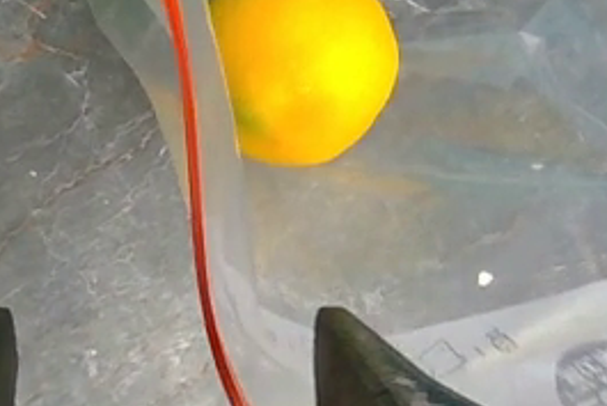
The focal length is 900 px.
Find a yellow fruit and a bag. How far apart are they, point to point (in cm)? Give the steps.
Yellow fruit: pixel (305, 35), depth: about 26.7 cm
Bag: pixel (589, 214), depth: about 40.0 cm
Difference in the image plane: about 15.7 cm
Depth difference = 40.0 - 26.7 = 13.3 cm
Total distance = sqrt(difference in the image plane^2 + depth difference^2) = sqrt(15.7^2 + 13.3^2) = 20.6 cm
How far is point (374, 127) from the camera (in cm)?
36.7
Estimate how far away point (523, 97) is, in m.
0.388
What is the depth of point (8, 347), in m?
0.146
